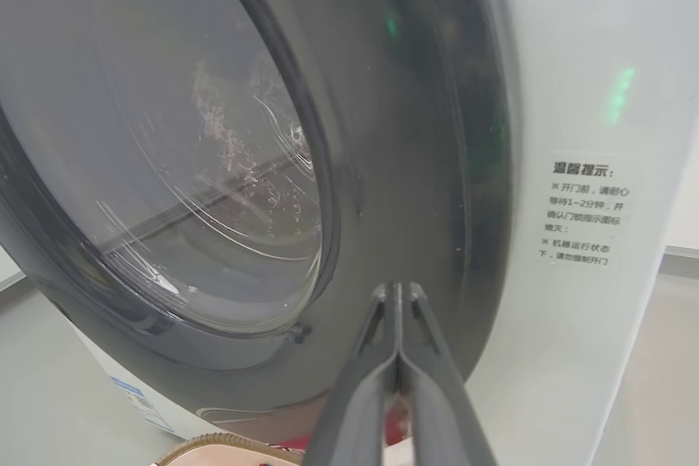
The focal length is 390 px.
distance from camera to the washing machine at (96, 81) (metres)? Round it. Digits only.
0.31
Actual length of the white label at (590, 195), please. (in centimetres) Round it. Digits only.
5
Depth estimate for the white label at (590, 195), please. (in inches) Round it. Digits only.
6
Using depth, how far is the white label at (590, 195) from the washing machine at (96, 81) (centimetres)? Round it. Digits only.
37
